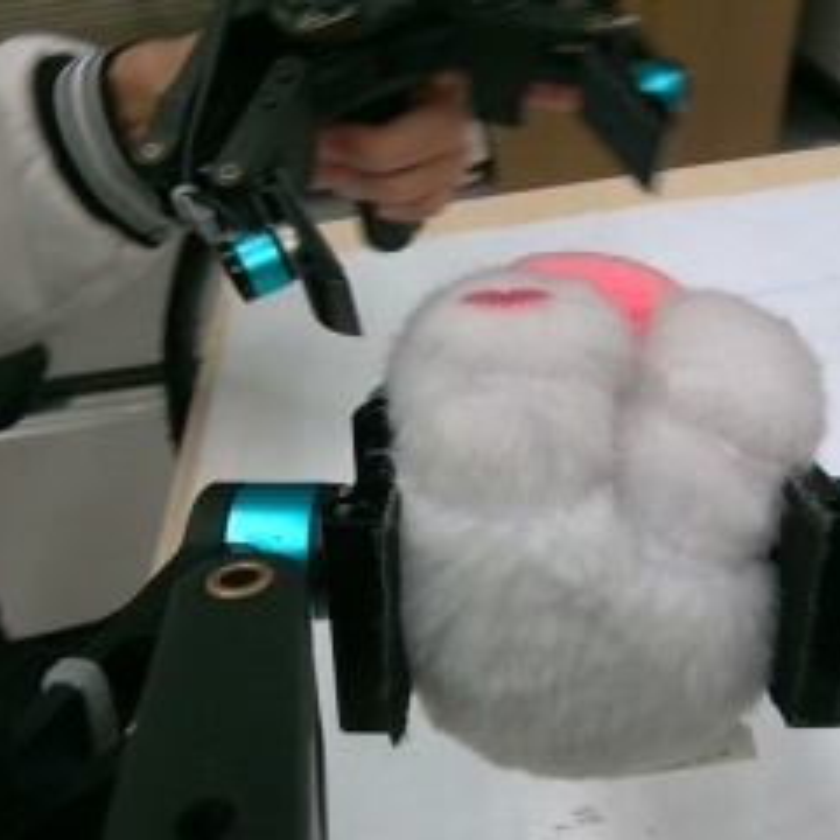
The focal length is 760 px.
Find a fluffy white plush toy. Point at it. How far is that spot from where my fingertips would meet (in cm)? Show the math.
Where the fingertips would meet: at (547, 463), depth ≈ 11.2 cm
Fluffy white plush toy: at (607, 414), depth ≈ 8.5 cm
Ahead = object depth - fingertip depth = 8.5 - 11.2 = -2.7 cm
Right of the fingertips ≈ 0.5 cm
Down from the fingertips ≈ -0.7 cm
Distance = √(ahead² + right² + down²) = √((-2.7)² + 0.5² + (-0.7)²) = 2.8 cm
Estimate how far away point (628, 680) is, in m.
0.081
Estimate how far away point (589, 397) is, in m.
0.084
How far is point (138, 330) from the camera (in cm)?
168.9
